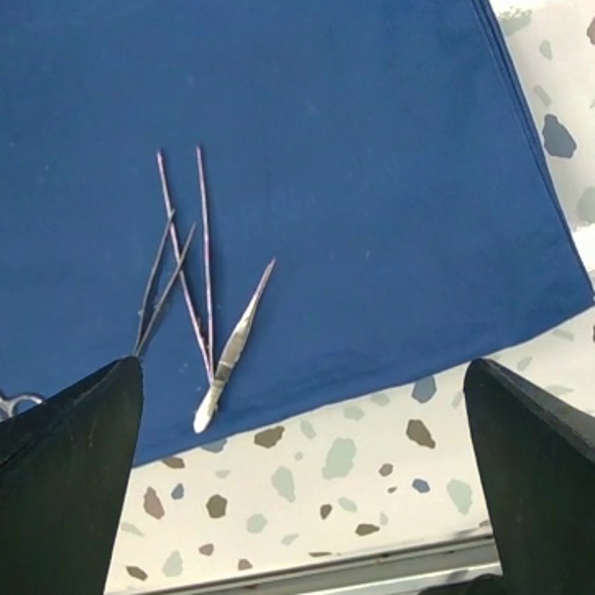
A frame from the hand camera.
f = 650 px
to reach the cloth at (2, 56) do the jaws go right? (yes/no)
No.

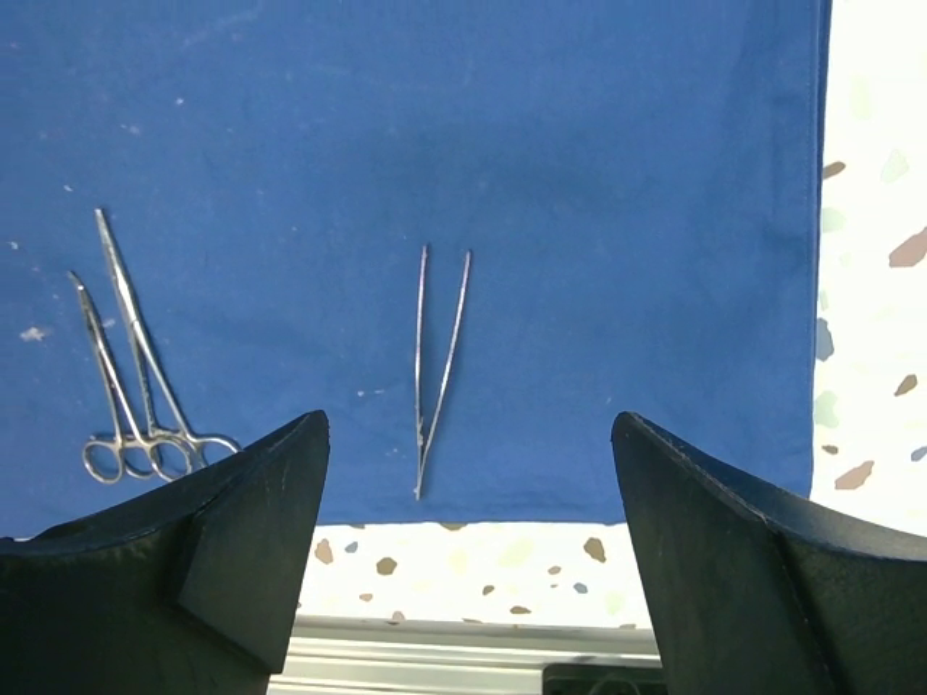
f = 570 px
to reach the cloth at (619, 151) do the jaws go right? (yes/no)
Yes.

